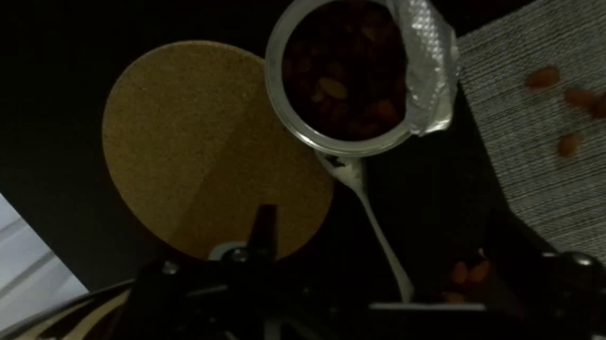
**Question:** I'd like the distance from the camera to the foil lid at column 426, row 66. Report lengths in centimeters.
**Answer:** Around 18.1 centimeters.

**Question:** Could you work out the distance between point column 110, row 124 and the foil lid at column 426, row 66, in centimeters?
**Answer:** Roughly 23.7 centimeters.

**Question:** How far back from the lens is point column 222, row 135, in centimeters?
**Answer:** I'd estimate 28.3 centimeters.

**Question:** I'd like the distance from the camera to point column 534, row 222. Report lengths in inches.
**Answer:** That's 10.7 inches.

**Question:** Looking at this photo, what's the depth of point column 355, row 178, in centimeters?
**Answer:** About 26.8 centimeters from the camera.

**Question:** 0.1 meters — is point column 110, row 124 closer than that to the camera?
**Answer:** No

